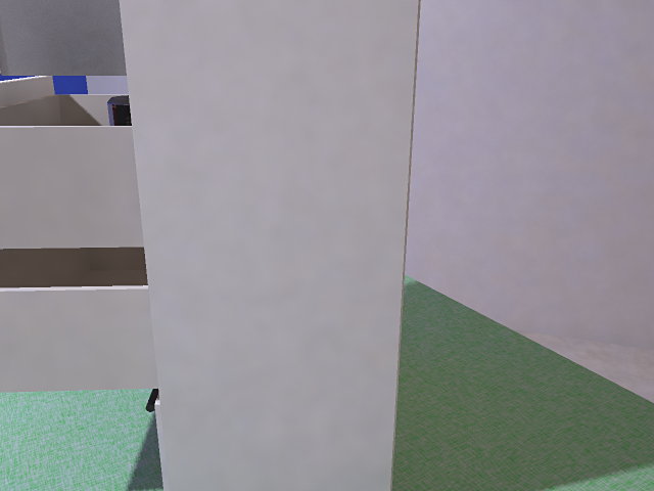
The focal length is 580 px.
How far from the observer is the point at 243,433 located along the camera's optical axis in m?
0.581

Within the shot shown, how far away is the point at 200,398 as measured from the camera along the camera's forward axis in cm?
56.4

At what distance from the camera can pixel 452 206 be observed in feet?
9.295

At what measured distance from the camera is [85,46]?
1.554 feet

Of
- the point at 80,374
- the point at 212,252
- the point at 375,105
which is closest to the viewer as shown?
the point at 375,105

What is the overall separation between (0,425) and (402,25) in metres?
0.743

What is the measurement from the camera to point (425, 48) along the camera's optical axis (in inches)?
103.94

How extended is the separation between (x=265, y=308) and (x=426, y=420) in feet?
1.275

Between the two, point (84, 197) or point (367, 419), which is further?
point (367, 419)

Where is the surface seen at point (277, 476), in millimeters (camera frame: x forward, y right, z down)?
(602, -52, 241)

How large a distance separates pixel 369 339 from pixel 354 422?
96mm

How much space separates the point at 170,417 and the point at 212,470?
0.075 meters

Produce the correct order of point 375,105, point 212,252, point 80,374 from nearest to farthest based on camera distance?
point 375,105, point 212,252, point 80,374

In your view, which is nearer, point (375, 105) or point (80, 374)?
point (375, 105)

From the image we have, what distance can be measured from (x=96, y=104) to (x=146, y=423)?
44.9 centimetres

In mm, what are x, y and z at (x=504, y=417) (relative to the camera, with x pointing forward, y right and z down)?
(822, 252, 245)

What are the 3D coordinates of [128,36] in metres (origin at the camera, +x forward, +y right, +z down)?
(0.451, -0.157, -0.165)

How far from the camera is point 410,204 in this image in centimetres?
289.2

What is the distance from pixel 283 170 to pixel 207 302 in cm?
14.3

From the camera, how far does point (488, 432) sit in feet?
2.596

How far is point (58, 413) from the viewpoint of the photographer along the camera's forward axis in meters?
0.817

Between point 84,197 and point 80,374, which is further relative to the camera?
point 80,374

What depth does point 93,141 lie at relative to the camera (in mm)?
500
